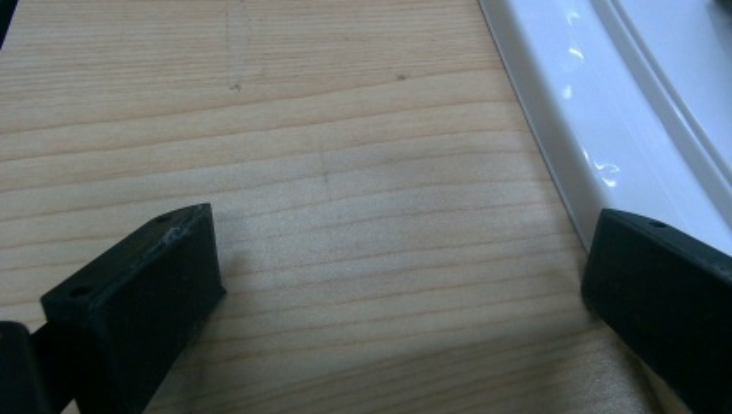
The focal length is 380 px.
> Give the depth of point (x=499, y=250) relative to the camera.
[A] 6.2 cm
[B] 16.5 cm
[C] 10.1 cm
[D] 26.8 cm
[C]
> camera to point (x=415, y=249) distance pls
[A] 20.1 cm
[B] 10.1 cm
[B]
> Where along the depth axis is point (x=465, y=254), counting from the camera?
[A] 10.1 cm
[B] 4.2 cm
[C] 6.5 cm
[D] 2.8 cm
[A]
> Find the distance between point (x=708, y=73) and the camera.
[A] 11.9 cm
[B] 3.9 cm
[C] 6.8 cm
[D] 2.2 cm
[A]
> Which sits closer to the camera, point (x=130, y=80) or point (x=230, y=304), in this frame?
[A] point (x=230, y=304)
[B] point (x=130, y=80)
[A]
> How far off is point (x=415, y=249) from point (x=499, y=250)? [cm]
2.3 cm
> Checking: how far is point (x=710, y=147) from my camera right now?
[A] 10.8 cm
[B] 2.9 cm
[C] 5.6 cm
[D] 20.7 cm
[A]
